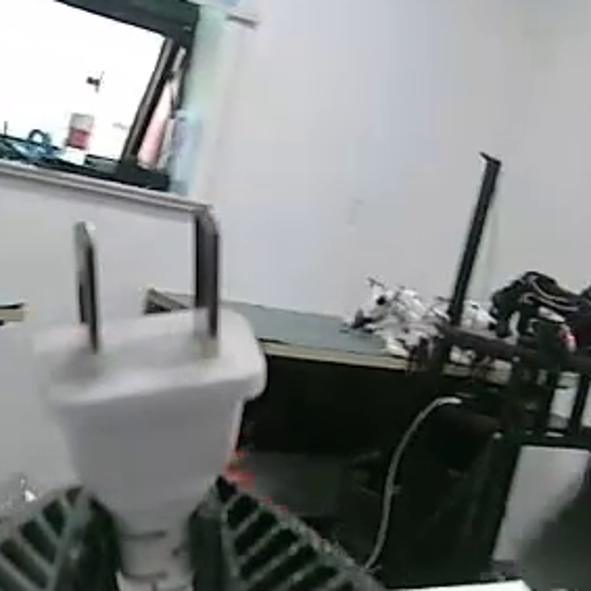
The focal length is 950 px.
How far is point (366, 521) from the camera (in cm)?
234.7
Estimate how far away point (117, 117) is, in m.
2.339
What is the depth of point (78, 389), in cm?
10.6
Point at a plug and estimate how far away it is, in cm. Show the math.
Pixel: (149, 393)
Edges: (65, 438), (264, 366)
Span in pixels = √((264 - 65)² + (438 - 366)²) = 212 px
Actual span ≈ 2.4 cm
Distance = focal length · actual span / span in pixels = 950 · 2.4 / 212 = 10.8 cm
